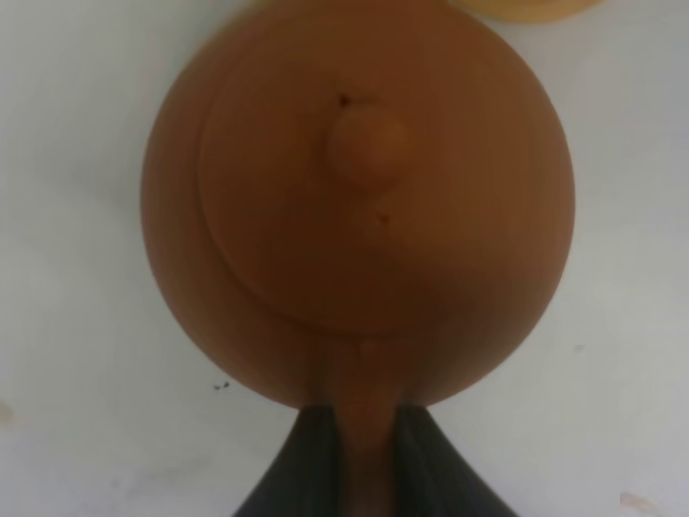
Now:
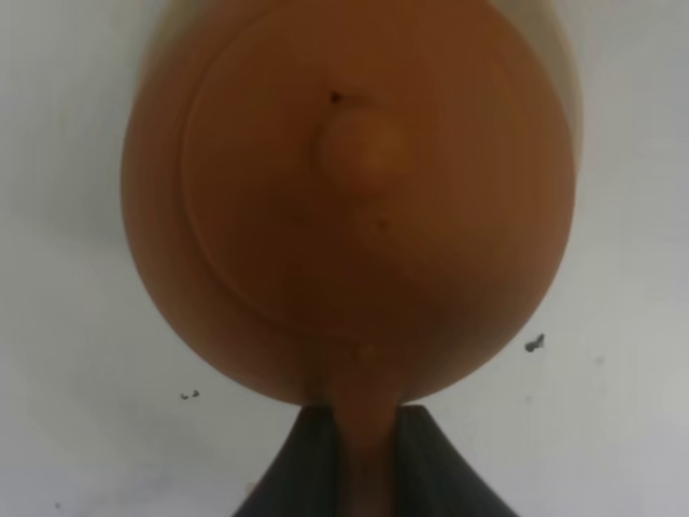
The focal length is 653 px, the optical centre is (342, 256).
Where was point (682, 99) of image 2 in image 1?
[633, 112]
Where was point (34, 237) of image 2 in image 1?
[95, 249]
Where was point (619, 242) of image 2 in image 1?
[586, 238]
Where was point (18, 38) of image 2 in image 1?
[78, 89]
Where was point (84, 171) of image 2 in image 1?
[133, 194]
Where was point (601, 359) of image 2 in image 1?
[577, 341]
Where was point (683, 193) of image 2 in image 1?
[640, 193]
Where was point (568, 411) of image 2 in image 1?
[552, 388]
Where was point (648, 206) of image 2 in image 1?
[610, 205]
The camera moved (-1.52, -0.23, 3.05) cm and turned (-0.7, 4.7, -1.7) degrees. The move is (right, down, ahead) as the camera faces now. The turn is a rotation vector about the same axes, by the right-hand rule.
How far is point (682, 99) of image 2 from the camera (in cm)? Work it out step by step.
In image 1: (633, 112)
Lens distortion: small
With the camera's turn undone = (633, 112) rotated by (0.7, -4.7, 1.7) degrees = (576, 116)
Disparity in x = 576 - 682 = -106 px
Pixels from centre = 576 - 342 = 234 px
Depth = (focal length * move right - pixels from centre * move ahead) / disparity = (653 * (-1.52) - 234 * 3.05) / (-106) = (-992.56 - 713.7) / (-106) = -1706.26 / (-106) = 16.1 cm
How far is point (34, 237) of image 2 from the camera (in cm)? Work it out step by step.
In image 1: (95, 249)
Lens distortion: small
With the camera's turn undone = (95, 249) rotated by (0.7, -4.7, 1.7) degrees = (32, 232)
Disparity in y = 232 - 237 = -5 px, too small to triangulate
Depth ~ 17.4 cm
